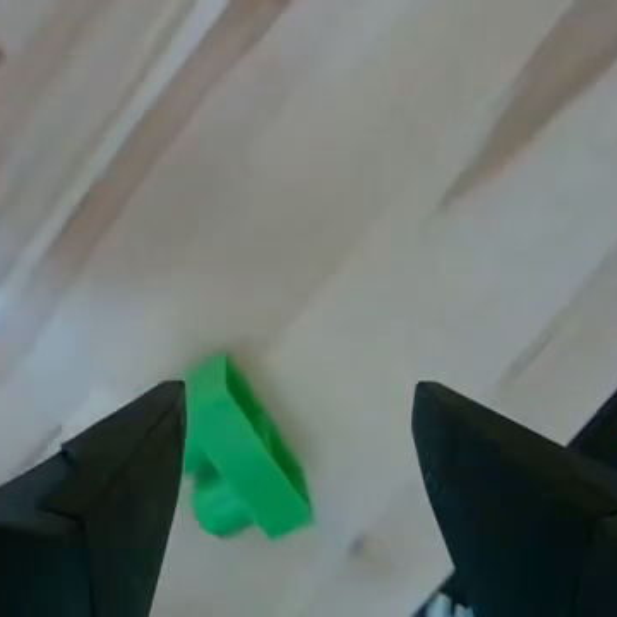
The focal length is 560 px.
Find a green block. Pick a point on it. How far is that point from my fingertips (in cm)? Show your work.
Where the fingertips would meet: pixel (309, 410), depth ≈ 11.0 cm
Green block: pixel (240, 461), depth ≈ 19.0 cm
Forward = object depth - fingertip depth = 19.0 - 11.0 = 8.0 cm
Right of the fingertips ≈ -1.6 cm
Down from the fingertips ≈ 3.2 cm
Total distance = sqrt(forward^2 + right^2 + down^2) = sqrt(8.0^2 + (-1.6)^2 + 3.2^2) = 8.8 cm
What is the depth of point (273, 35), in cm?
18.5
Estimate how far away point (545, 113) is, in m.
0.206
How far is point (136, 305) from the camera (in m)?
0.202
